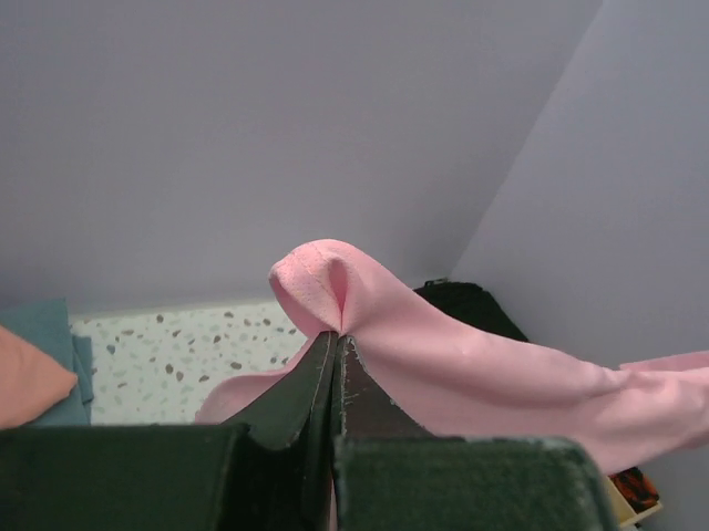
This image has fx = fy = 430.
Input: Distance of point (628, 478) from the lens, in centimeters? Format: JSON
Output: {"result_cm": 79.9}
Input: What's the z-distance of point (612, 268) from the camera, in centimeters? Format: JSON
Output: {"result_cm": 86.4}
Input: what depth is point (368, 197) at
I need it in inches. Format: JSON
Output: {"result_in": 35.8}
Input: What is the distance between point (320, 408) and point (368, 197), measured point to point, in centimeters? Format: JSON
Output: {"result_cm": 84.6}
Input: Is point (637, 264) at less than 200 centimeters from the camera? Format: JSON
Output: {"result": true}
